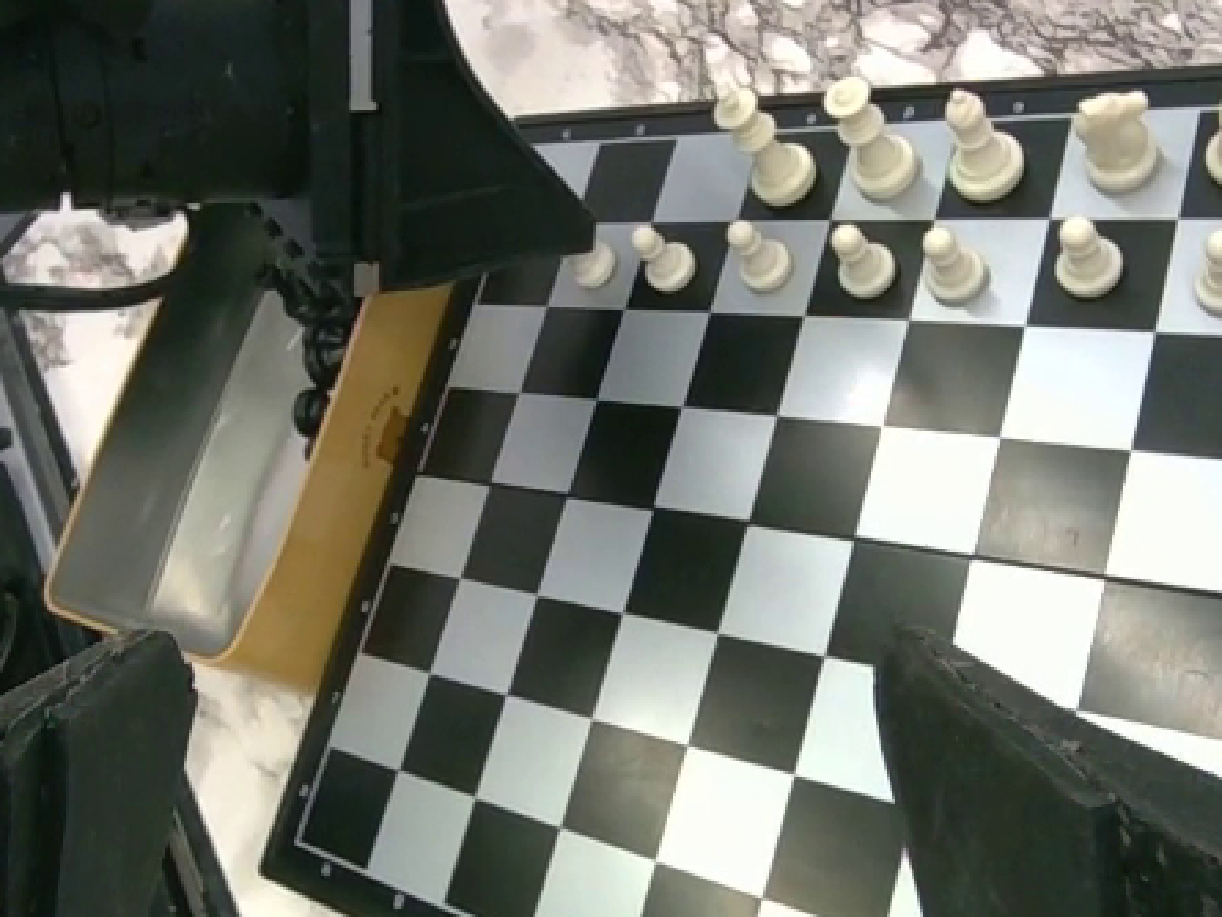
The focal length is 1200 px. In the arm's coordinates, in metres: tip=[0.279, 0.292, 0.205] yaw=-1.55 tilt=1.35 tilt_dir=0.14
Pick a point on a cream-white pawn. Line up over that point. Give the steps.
Cream-white pawn: at (866, 262)
Spot straight below the gripper: (911, 849)
Error right in the image: about 0.013 m, after correcting for the viewing angle (in raw pixels, the point is left of the landing spot)
Error up in the image: about 0.156 m
Image right, in the arm's axes = (cos(yaw), sin(yaw)) = (cos(-1.55), sin(-1.55)) = (0.021, -1.000)
Image up, in the arm's axes = (-sin(yaw), cos(yaw)) = (1.000, 0.021)
Move = error right * image right + error up * image up = 0.013 * (0.021, -1.000) + 0.156 * (1.000, 0.021) = (0.156, -0.010) m
New position = tip + move = (0.279, 0.292) + (0.156, -0.010) = (0.435, 0.282) m
Distance to move = sqrt(0.156^2 + (-0.010)^2) = 0.156 m
Lined up before the move (within 0.02 m)? 0.156 >= 0.02, so no
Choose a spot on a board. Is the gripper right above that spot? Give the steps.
Board: at (737, 479)
Spot straight below the gripper: (911, 849)
Error right in the image: about -0.036 m
Error up in the image: about 0.107 m
Image right, in the arm's axes = (cos(yaw), sin(yaw)) = (cos(-1.55), sin(-1.55)) = (0.021, -1.000)
Image up, in the arm's axes = (-sin(yaw), cos(yaw)) = (1.000, 0.021)
Move = error right * image right + error up * image up = -0.036 * (0.021, -1.000) + 0.107 * (1.000, 0.021) = (0.106, 0.038) m
New position = tip + move = (0.279, 0.292) + (0.106, 0.038) = (0.385, 0.330) m
Distance to move = sqrt(0.106^2 + 0.038^2) = 0.113 m
Lined up (within 0.02 m)? 0.113 >= 0.02, so no
